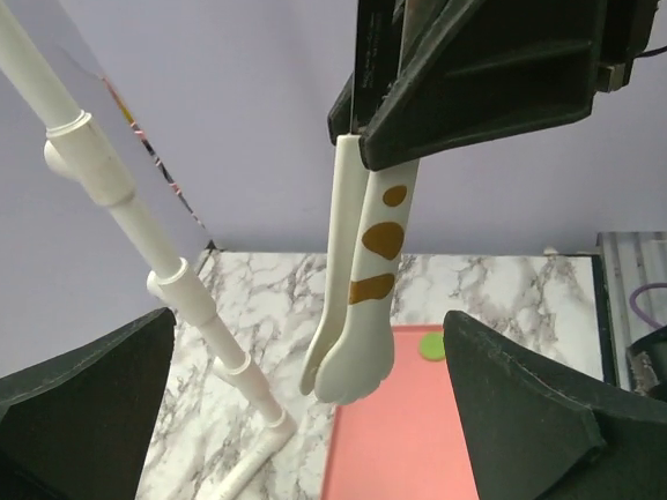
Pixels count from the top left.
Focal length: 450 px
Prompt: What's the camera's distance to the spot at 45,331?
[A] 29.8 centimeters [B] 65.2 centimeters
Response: [B] 65.2 centimeters

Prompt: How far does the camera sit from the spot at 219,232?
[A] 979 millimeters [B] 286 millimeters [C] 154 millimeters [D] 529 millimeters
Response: [A] 979 millimeters

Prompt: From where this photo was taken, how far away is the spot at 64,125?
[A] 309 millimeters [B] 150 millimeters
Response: [A] 309 millimeters

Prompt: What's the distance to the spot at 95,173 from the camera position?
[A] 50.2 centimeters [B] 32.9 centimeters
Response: [B] 32.9 centimeters

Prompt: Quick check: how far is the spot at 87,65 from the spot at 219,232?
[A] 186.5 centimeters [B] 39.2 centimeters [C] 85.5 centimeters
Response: [B] 39.2 centimeters

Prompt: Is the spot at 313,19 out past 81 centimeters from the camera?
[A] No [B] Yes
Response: [A] No

